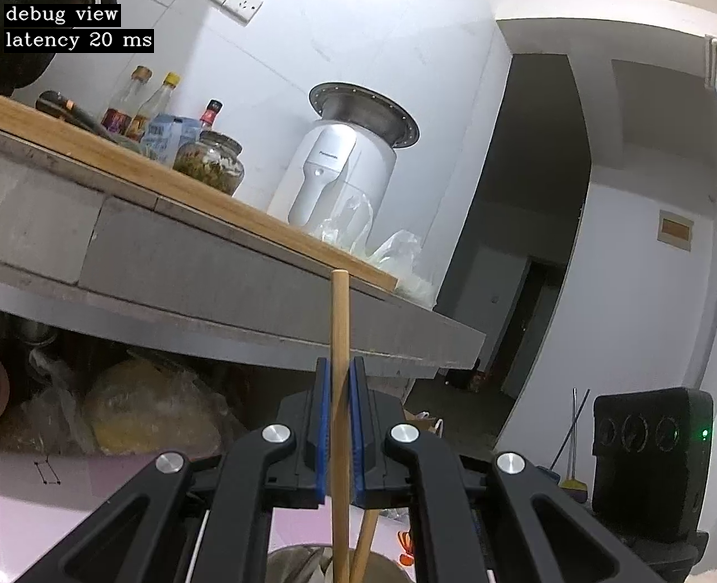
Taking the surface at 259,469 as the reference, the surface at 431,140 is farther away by 1.18 metres.
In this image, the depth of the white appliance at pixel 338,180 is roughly 0.63 metres.
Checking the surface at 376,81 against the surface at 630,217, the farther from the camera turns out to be the surface at 630,217.
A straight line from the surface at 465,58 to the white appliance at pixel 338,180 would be 1.18 metres long.
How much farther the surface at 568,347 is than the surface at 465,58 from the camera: 0.90 metres.
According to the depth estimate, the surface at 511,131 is 3.14 metres from the camera.
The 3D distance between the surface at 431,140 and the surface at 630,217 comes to 1.90 metres.
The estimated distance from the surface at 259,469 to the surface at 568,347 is 2.63 metres.
